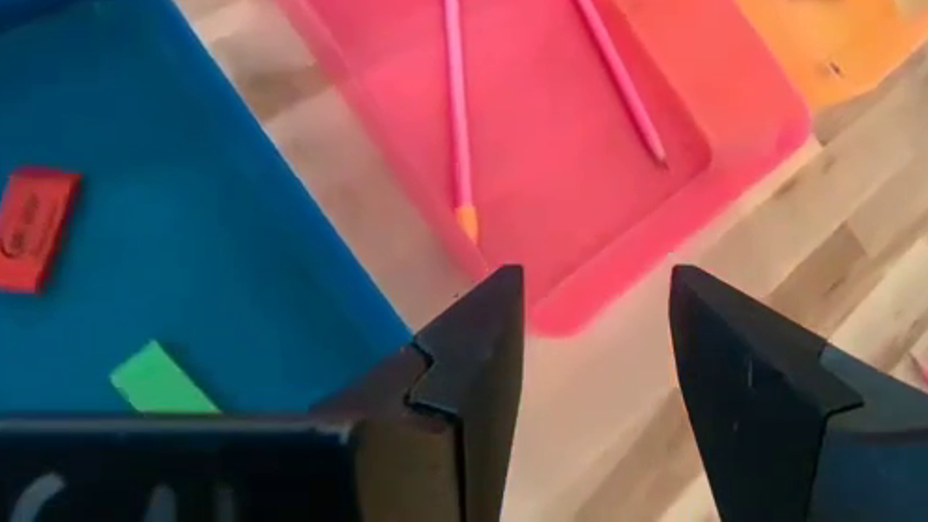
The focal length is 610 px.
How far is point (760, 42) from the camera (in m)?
0.304
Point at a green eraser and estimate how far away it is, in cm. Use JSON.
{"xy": [150, 380], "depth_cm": 23.6}
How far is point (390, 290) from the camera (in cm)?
28.0
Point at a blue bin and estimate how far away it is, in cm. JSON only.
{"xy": [204, 266], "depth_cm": 25.6}
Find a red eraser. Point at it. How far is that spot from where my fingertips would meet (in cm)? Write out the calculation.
Where the fingertips would meet: at (609, 296), depth ≈ 11.0 cm
Red eraser: at (14, 261), depth ≈ 22.7 cm
Ahead = object depth - fingertip depth = 22.7 - 11.0 = 11.7 cm
Right of the fingertips ≈ -21.4 cm
Down from the fingertips ≈ 0.8 cm
Total distance = √(ahead² + right² + down²) = √(11.7² + (-21.4)² + 0.8²) = 24.4 cm
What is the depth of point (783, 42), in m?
0.391
